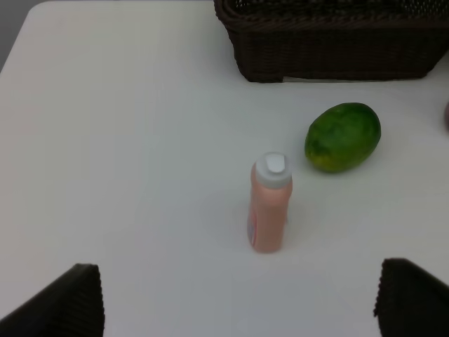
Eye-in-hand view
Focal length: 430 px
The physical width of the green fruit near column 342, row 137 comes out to 7.9 cm.
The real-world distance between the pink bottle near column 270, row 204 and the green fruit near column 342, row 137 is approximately 12.4 cm.
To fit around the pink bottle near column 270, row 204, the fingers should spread 3.1 cm.
